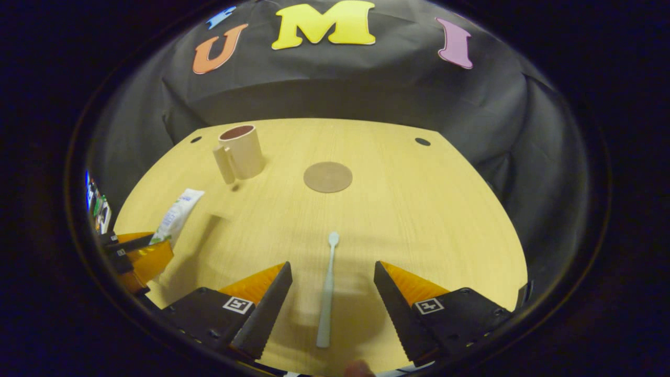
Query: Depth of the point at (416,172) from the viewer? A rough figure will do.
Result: 13in or so.
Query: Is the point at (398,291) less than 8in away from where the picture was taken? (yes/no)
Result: Yes.
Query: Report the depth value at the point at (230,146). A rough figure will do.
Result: Maybe 10in.
